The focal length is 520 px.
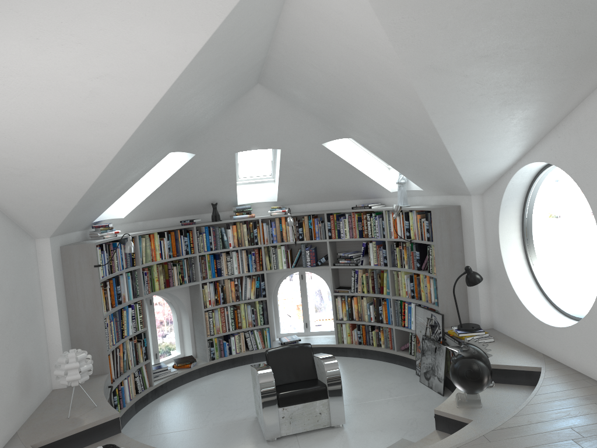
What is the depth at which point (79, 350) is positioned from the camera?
175 inches

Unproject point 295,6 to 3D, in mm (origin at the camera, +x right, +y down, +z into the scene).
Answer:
(-19, -1215, 3113)

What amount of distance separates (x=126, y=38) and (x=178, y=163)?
352 cm

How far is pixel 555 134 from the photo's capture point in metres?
4.31

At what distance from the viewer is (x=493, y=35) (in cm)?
303

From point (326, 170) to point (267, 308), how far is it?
7.23 feet

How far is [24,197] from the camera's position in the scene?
162 inches

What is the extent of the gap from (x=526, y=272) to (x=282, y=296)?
26.8 m

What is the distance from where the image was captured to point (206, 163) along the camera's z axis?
248 inches

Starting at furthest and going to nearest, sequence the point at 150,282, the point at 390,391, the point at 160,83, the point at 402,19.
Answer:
1. the point at 150,282
2. the point at 390,391
3. the point at 160,83
4. the point at 402,19

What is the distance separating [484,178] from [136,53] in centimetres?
367

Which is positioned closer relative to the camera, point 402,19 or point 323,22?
point 402,19

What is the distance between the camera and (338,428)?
516 cm

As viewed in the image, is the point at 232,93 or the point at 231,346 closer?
the point at 232,93

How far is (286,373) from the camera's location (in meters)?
5.48

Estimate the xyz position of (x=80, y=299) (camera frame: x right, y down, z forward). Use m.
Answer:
(-2.23, 0.93, 5.30)

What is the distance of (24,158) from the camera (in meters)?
3.56

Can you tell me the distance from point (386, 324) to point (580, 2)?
15.9 ft

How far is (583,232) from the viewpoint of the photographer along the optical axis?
2046cm

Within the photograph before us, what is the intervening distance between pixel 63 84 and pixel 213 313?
15.6ft

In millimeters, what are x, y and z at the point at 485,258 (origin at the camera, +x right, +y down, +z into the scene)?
(2045, 548, 5639)

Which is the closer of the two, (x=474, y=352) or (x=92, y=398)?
(x=474, y=352)

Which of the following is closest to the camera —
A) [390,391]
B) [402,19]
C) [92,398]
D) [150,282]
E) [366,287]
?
[402,19]
